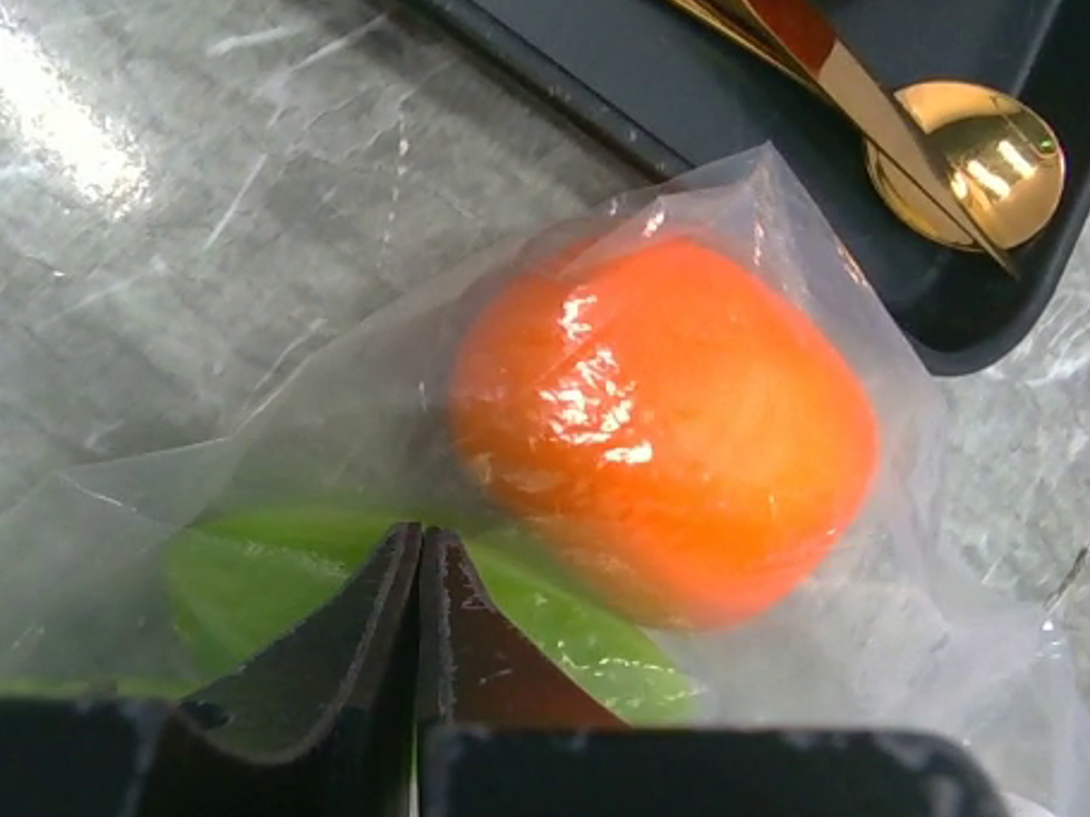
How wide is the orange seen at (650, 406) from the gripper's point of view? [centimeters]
7.4cm
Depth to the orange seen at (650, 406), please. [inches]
5.8in
